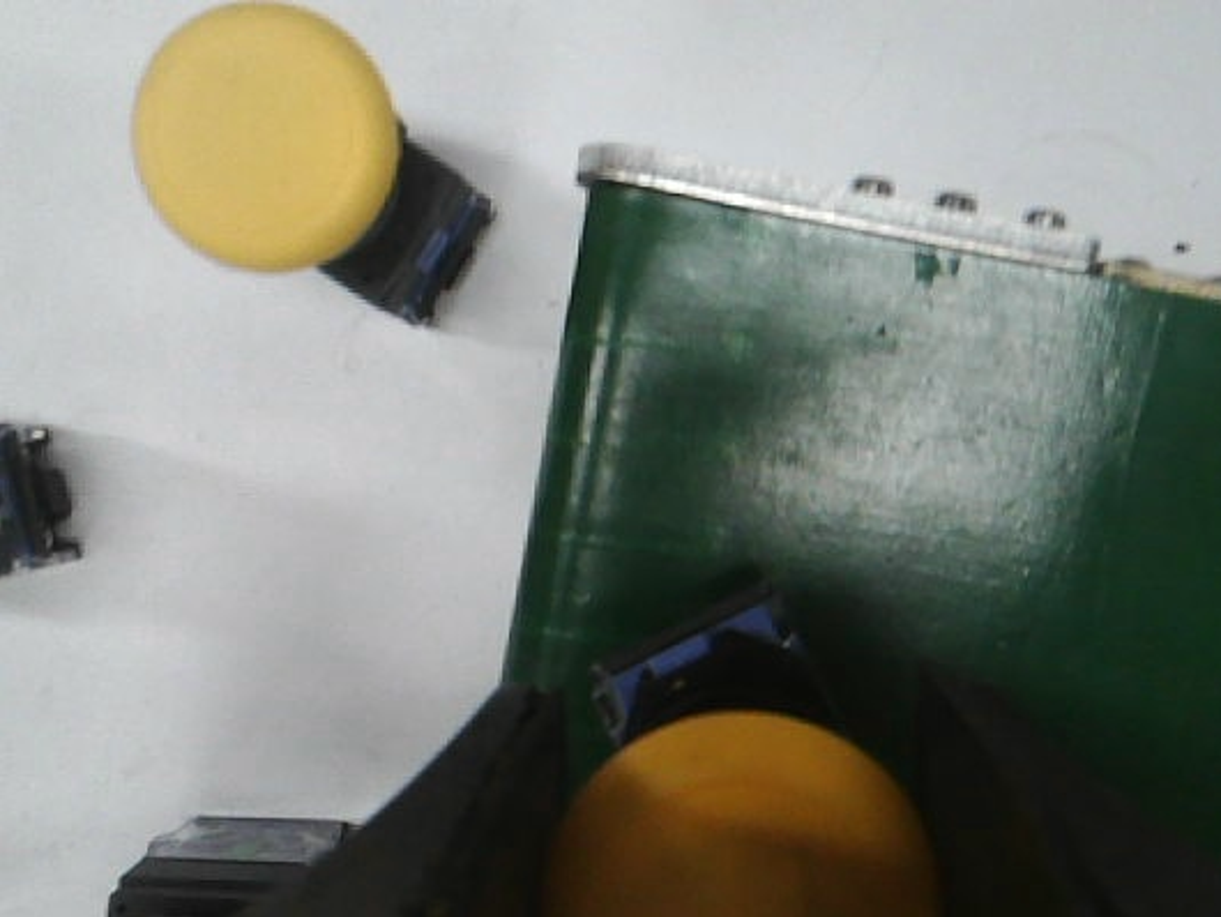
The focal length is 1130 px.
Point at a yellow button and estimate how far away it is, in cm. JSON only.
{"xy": [266, 139], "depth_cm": 16.6}
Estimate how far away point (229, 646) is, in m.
0.245
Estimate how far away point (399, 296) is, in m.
0.214
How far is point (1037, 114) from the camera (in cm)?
24.4
